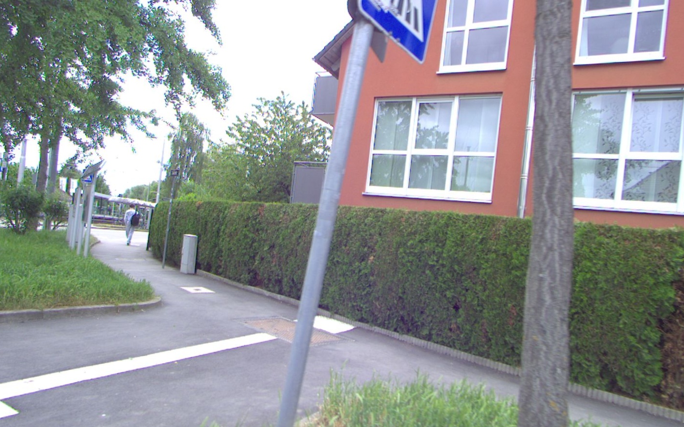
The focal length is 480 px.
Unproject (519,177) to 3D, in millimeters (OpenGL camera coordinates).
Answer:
(3626, 701, -9921)

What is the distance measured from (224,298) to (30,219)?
31.6 feet

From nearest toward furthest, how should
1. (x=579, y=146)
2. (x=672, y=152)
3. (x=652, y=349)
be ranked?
(x=579, y=146) → (x=652, y=349) → (x=672, y=152)

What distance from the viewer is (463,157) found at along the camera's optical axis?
10.9 meters

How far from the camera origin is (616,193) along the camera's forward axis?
9185 mm

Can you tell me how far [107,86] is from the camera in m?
8.64

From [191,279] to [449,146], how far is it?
6665 mm

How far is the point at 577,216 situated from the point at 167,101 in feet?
32.1

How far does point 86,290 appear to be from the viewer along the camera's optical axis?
6.43 meters

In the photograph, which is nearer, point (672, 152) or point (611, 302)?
point (611, 302)

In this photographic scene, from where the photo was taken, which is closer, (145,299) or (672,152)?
(145,299)

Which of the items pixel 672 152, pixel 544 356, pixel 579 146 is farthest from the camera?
pixel 672 152

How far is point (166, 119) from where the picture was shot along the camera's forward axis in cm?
2021

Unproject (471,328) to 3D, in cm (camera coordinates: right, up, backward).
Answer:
(165, -142, -607)

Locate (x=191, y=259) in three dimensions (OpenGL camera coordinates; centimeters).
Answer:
(-391, -115, -1231)

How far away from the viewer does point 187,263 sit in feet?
40.1

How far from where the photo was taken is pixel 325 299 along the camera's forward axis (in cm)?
812

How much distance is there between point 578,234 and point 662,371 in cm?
381

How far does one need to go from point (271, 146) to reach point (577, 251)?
80.6ft

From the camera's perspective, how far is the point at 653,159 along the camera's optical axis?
9044 mm

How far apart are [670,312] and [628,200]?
194 inches

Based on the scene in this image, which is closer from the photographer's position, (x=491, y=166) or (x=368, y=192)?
(x=491, y=166)

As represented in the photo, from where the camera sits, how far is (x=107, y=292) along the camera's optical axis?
259 inches
